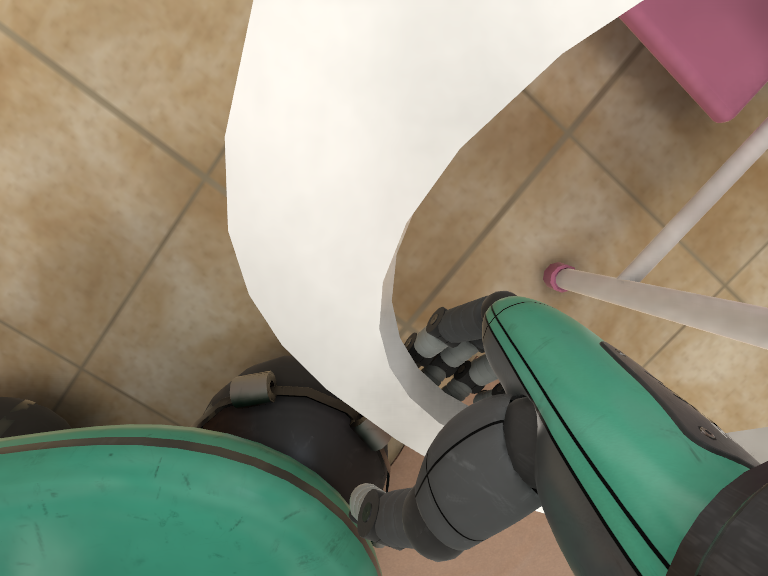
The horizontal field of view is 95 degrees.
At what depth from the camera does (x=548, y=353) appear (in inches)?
3.77

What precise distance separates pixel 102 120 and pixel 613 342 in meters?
0.690

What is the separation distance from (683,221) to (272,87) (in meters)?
0.390

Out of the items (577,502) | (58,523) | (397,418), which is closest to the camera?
(577,502)

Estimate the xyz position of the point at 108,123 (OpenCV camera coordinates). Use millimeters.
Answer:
(-309, -184, 396)

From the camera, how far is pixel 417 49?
8.1 cm

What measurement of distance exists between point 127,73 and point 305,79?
0.430 metres

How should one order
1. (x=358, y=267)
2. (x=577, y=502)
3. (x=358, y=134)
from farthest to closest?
(x=358, y=267) → (x=358, y=134) → (x=577, y=502)

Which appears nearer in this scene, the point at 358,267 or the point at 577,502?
the point at 577,502

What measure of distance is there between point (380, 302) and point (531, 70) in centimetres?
8.7

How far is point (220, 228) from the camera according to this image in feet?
1.408

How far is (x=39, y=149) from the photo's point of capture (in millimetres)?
400

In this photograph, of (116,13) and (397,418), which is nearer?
(397,418)

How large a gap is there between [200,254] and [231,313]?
8.2cm

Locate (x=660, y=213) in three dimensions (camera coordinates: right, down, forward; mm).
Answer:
(350, -94, 448)

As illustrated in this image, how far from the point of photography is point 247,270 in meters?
0.150

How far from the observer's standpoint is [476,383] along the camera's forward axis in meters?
0.199

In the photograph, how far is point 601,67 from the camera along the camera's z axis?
40.4 cm

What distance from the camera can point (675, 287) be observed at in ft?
1.552

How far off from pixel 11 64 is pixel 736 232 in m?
0.875

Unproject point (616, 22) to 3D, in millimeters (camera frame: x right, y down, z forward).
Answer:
(259, -296, 394)

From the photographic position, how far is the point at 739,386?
1.688 feet

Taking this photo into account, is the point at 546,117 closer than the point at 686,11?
No
